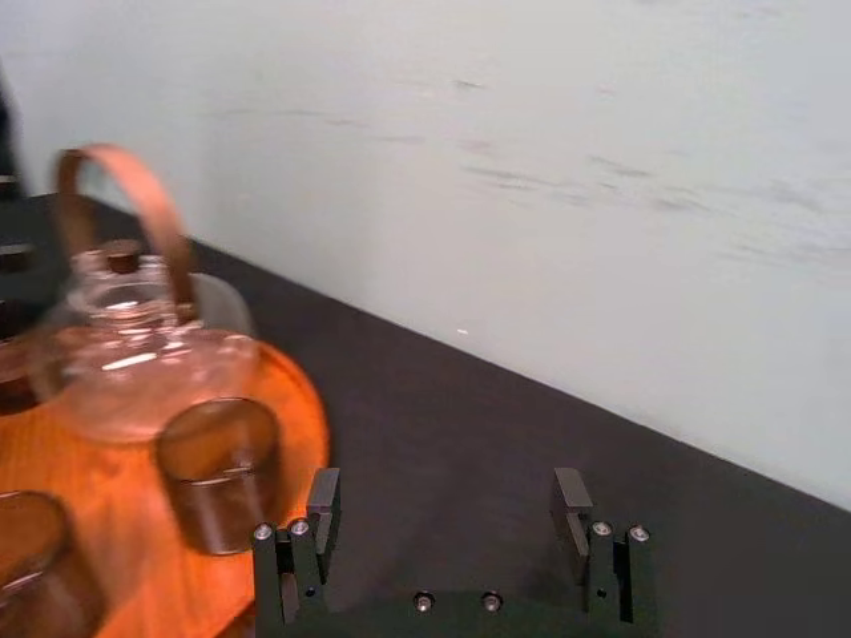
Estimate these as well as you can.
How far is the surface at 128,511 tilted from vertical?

89 deg

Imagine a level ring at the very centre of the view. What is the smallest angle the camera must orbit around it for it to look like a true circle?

60 deg

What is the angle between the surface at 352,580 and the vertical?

90 deg

